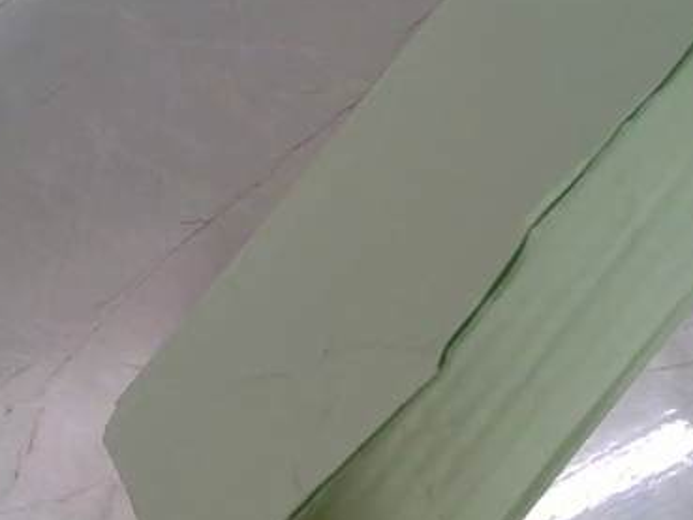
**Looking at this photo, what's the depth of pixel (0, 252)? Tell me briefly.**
Close to 7.6 in.

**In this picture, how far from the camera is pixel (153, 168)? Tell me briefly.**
7.8 in, roughly.

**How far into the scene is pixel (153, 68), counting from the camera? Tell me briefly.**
About 7.8 in.

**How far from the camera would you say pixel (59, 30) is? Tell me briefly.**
7.7 in.

